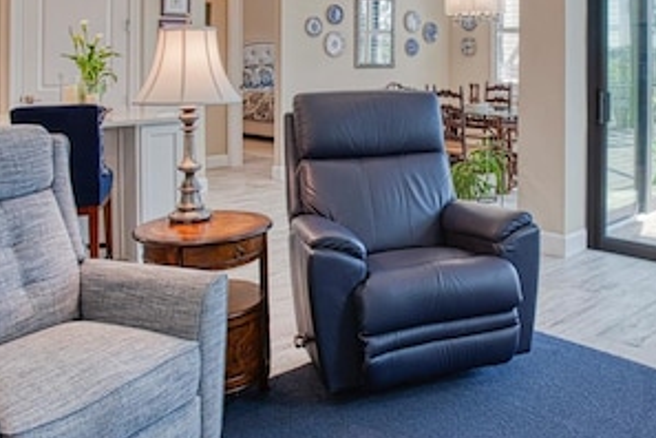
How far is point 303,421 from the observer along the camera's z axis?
9.65 feet

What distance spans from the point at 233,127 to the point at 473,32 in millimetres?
3075

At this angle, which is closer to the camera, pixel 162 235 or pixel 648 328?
pixel 162 235

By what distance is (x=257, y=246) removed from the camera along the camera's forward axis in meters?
3.17

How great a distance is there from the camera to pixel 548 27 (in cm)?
521

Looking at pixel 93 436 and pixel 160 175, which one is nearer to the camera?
pixel 93 436

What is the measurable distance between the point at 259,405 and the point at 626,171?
331 cm

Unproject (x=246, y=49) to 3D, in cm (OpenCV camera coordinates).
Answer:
(-112, -241, 1210)

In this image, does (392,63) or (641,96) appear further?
(392,63)

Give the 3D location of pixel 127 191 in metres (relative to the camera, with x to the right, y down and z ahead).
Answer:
(-1.20, -0.17, 5.29)

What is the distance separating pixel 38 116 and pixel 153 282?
1.93m

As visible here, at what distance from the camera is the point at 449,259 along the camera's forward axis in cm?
323

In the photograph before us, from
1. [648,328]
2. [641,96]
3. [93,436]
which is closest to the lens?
[93,436]

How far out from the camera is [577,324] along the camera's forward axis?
154 inches

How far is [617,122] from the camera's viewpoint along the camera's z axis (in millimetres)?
5317

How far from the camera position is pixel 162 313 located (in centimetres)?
247

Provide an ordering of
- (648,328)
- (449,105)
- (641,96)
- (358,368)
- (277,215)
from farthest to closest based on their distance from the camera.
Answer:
1. (449,105)
2. (277,215)
3. (641,96)
4. (648,328)
5. (358,368)

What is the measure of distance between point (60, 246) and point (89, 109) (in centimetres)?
169

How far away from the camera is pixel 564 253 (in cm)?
527

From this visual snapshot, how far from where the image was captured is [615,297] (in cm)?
433

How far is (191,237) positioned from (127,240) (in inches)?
98.7

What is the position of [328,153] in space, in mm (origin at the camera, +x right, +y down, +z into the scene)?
(10, -283, 3629)

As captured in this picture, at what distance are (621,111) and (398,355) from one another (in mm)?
3090
